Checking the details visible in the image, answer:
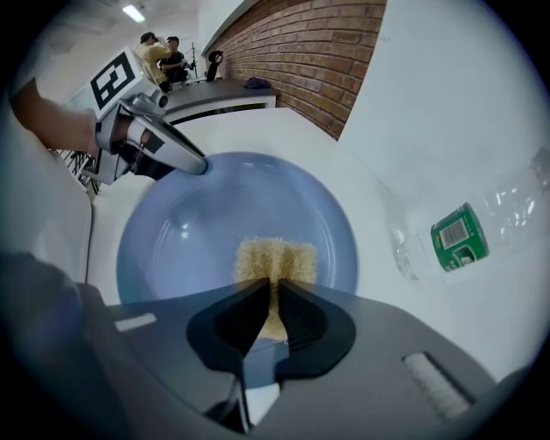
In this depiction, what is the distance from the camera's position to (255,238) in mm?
148

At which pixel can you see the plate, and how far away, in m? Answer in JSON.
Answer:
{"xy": [198, 232], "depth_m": 0.144}

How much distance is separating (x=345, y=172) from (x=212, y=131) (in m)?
0.321

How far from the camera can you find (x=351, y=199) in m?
0.197

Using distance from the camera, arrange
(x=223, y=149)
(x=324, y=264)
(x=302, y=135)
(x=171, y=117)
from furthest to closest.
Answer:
(x=171, y=117), (x=302, y=135), (x=223, y=149), (x=324, y=264)

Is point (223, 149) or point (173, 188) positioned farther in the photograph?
point (223, 149)

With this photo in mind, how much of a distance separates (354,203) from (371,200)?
4.3 cm

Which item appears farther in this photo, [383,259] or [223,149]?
[223,149]

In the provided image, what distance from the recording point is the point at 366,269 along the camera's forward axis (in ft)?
0.463

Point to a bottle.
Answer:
[467, 236]

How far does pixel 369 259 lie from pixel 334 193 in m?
0.112

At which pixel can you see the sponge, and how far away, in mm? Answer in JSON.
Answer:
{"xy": [276, 262], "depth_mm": 121}

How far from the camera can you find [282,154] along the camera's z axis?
9.48 inches

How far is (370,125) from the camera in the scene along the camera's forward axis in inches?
7.81

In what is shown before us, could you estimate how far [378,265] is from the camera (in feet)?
0.471

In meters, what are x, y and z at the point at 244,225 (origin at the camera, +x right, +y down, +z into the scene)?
(-0.037, 0.012, 0.156)

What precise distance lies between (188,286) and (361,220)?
24.5 centimetres

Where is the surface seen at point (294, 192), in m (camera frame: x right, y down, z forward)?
(0.026, -0.030, 0.169)

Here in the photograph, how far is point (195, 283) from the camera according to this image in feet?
0.388

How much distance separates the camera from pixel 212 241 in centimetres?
14.3
